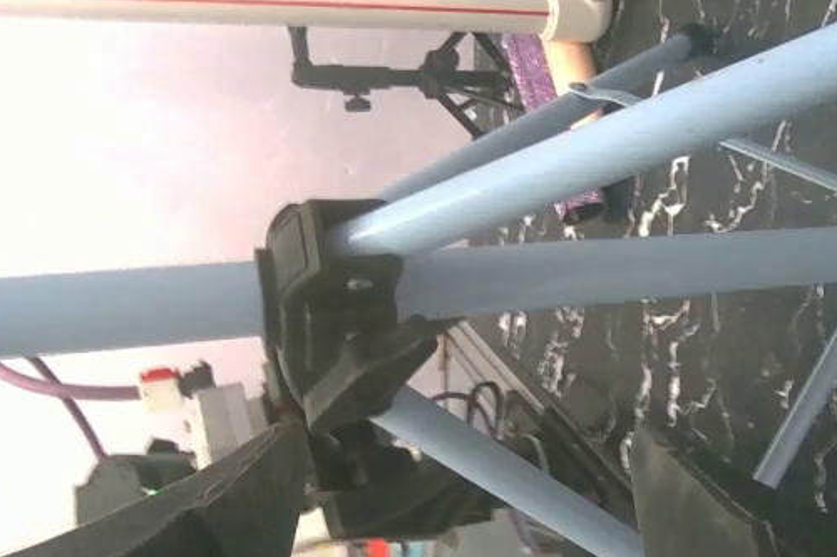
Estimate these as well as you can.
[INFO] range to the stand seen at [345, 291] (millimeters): 167
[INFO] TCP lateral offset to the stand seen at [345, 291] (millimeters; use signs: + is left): 28
